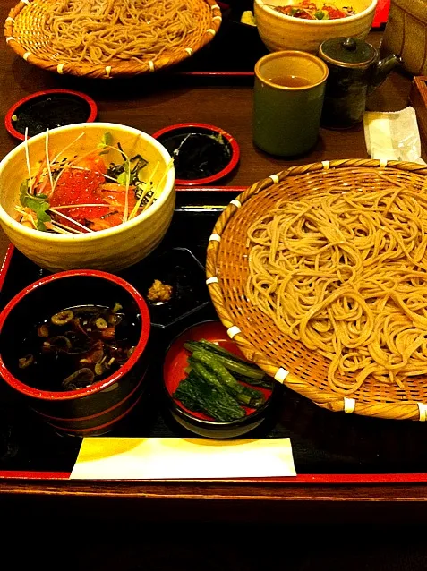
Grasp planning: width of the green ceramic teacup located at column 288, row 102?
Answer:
The breadth of the green ceramic teacup located at column 288, row 102 is about 6.5 cm.
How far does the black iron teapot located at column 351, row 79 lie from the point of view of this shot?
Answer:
Relative to the camera, the black iron teapot located at column 351, row 79 sits at a depth of 71.3 cm.
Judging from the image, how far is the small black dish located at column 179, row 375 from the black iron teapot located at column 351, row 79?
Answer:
The straight-line distance between the small black dish located at column 179, row 375 and the black iron teapot located at column 351, row 79 is 33.9 cm.
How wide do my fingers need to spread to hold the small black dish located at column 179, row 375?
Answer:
The estimated width of the small black dish located at column 179, row 375 is 8.7 cm.
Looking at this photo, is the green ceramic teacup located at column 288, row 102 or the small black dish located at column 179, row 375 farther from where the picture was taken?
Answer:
Of the green ceramic teacup located at column 288, row 102 and the small black dish located at column 179, row 375, the one farther from the camera is the green ceramic teacup.
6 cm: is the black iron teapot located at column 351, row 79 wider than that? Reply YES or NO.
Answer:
YES.
